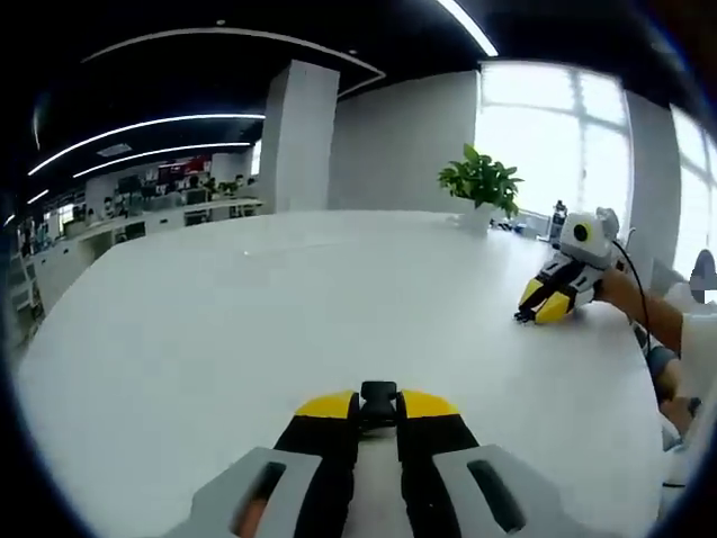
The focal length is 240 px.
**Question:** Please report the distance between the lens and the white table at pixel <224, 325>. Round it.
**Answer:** 19 cm

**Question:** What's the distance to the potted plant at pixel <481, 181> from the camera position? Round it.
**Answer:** 82 cm

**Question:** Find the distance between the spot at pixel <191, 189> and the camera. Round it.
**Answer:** 342 cm

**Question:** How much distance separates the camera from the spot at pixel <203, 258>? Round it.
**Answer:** 38 cm

